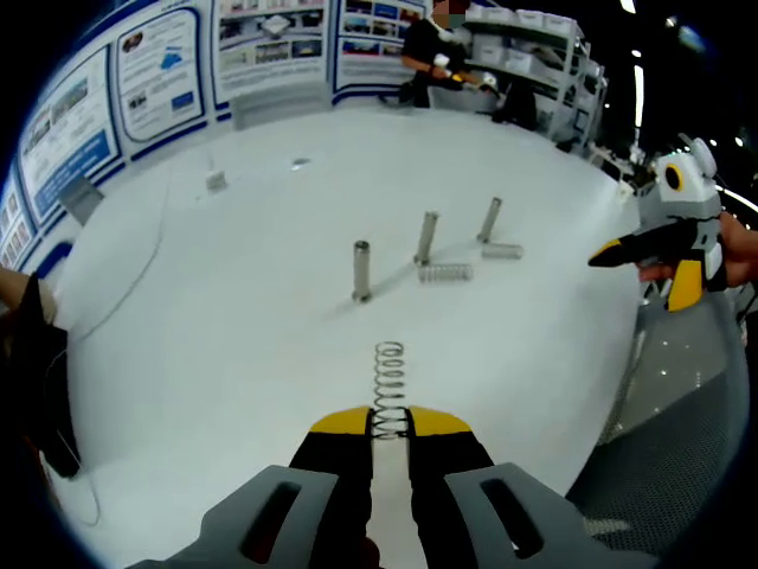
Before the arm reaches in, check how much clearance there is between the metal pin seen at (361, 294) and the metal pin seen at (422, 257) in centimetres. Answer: 6.1 cm
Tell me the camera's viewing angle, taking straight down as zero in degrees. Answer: 42°
